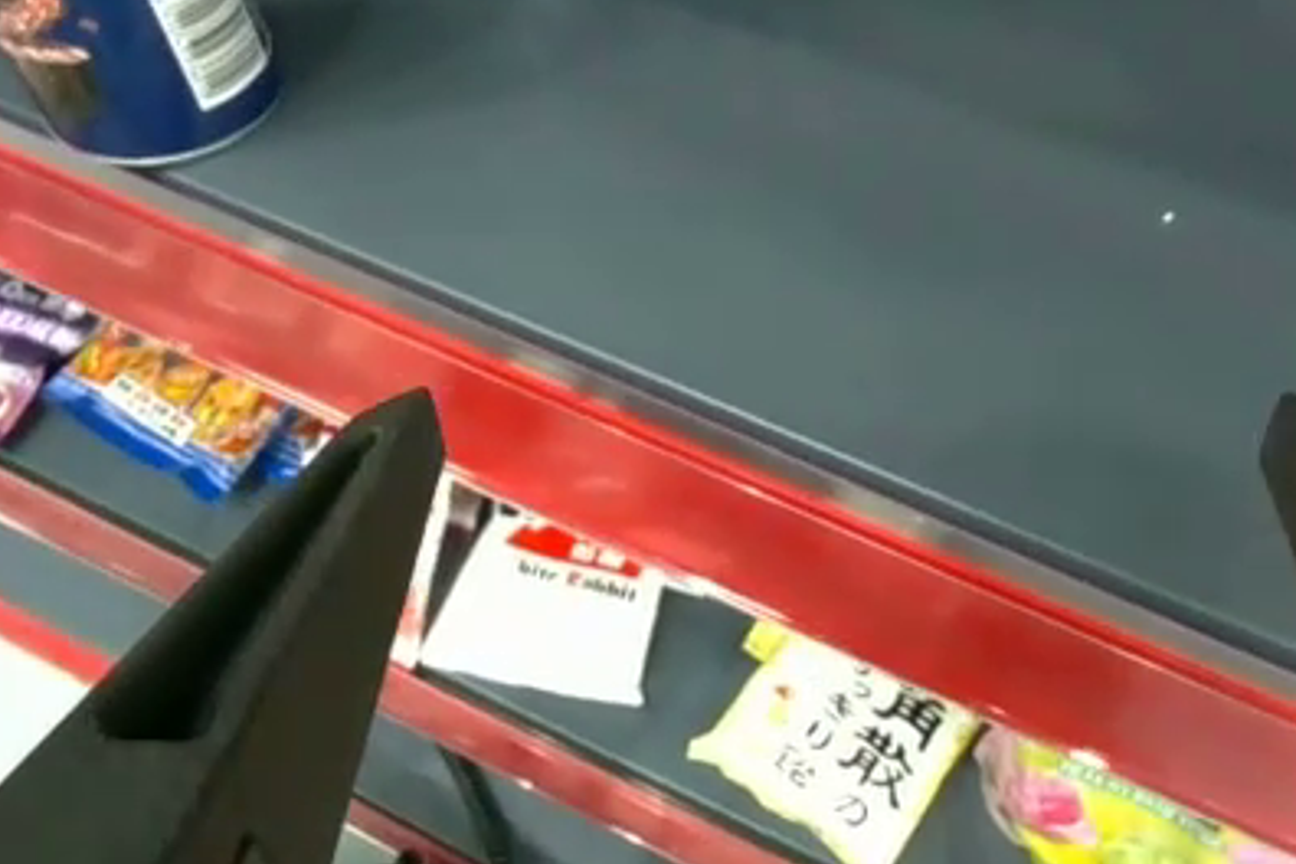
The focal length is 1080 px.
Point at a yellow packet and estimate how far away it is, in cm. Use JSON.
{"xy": [852, 751], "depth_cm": 61.1}
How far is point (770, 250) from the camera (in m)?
0.290
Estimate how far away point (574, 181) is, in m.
0.301
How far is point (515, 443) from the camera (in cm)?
27.6
